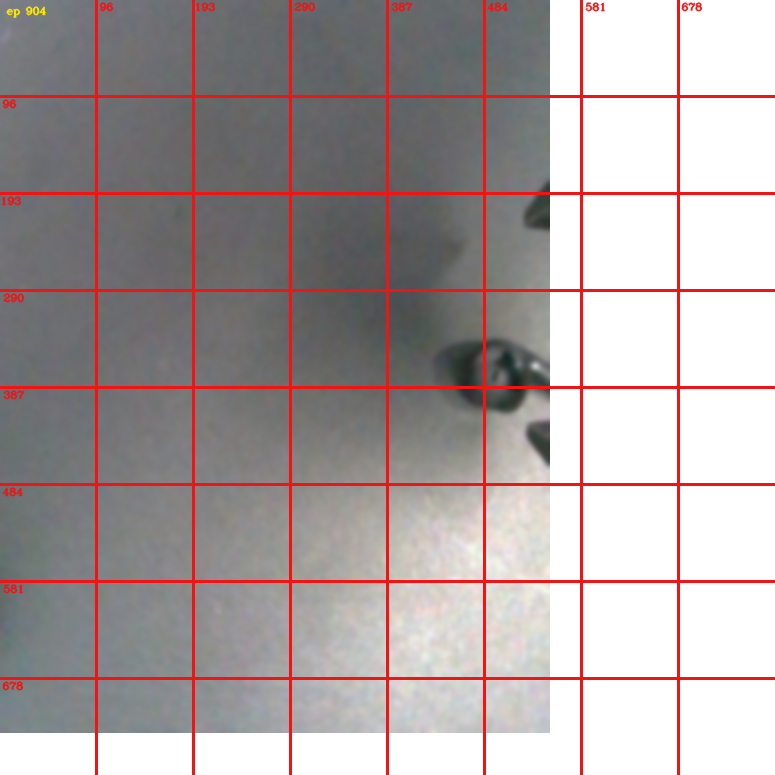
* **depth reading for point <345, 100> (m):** 0.13
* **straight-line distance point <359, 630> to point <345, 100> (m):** 0.14
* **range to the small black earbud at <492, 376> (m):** 0.12
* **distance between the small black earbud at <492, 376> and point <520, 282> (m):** 0.03
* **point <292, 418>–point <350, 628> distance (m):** 0.05
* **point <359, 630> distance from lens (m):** 0.12
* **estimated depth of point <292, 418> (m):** 0.13
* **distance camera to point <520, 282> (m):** 0.13
